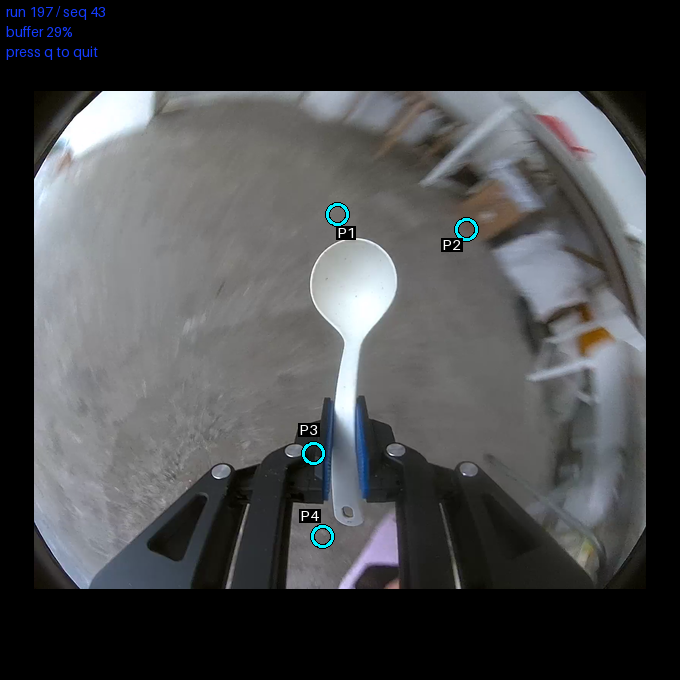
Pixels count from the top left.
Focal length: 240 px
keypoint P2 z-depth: 0.887 m
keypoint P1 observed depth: 0.527 m
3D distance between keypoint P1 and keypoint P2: 0.737 m
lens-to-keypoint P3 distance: 0.076 m
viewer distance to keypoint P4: 0.324 m
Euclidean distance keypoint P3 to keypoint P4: 0.390 m
